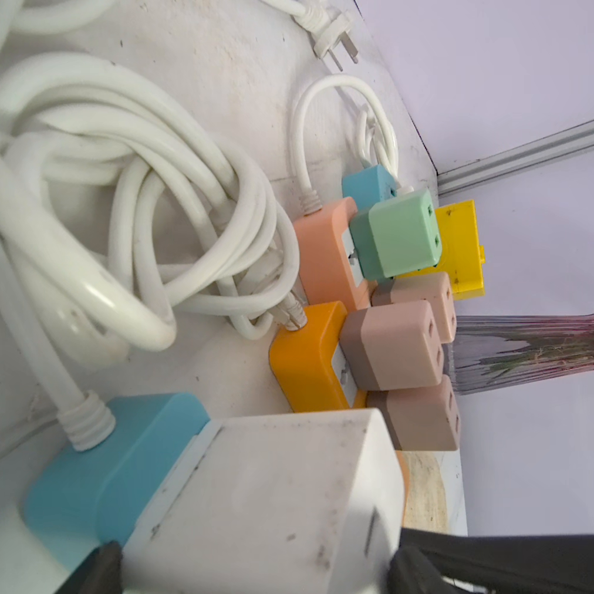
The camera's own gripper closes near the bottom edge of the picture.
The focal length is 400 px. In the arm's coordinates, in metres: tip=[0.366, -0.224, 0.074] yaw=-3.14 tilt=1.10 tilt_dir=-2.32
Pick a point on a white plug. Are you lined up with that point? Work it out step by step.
White plug: pixel (254, 488)
Where the gripper would land if lowered straight down: (259, 570)
Error right in the picture ≈ -0.008 m
Error up in the picture ≈ 0.018 m
Picture right, in the arm's axes = (cos(yaw), sin(yaw)) = (cos(-3.14), sin(-3.14)) = (-1.000, -0.002)
Picture up, in the arm's axes = (-sin(yaw), cos(yaw)) = (0.002, -1.000)
Move = error right * picture right + error up * picture up = -0.008 * (-1.000, -0.002) + 0.018 * (0.002, -1.000) = (0.008, -0.018) m
Goal = tip + move = (0.366, -0.224) + (0.008, -0.018) = (0.374, -0.242) m
Distance to move = sqrt(0.008^2 + (-0.018)^2) = 0.01970 m
Lined up (within 0.02 m)? 0.01970 < 0.02, so yes
